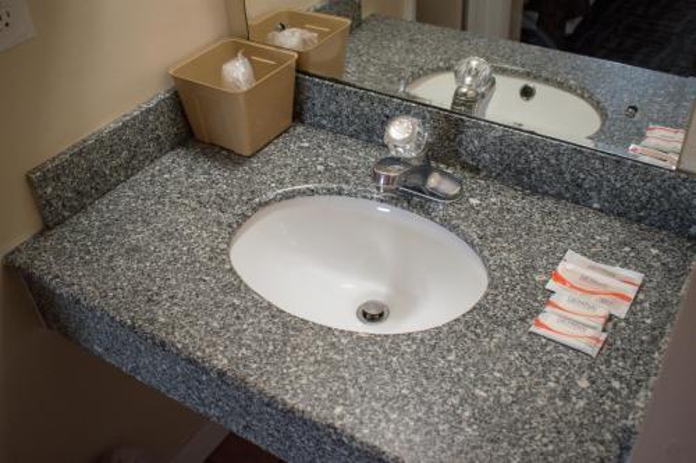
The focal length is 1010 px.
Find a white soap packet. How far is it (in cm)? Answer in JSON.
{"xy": [593, 287], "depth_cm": 138.8}
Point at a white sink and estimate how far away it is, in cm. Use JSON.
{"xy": [358, 263], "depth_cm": 161.9}
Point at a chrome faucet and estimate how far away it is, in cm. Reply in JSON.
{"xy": [412, 164], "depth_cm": 156.3}
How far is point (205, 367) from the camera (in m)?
1.325
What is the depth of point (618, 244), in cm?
145.3
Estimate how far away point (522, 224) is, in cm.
149.3
